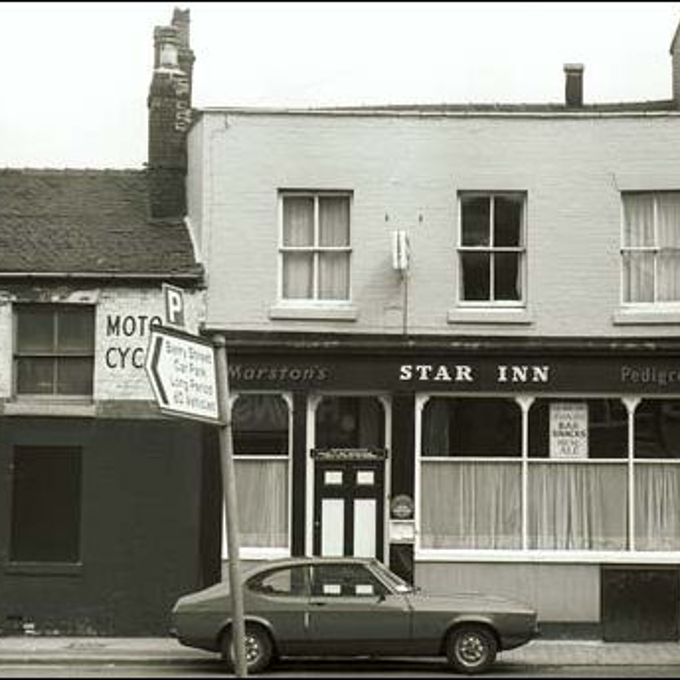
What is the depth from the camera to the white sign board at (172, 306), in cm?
962.5
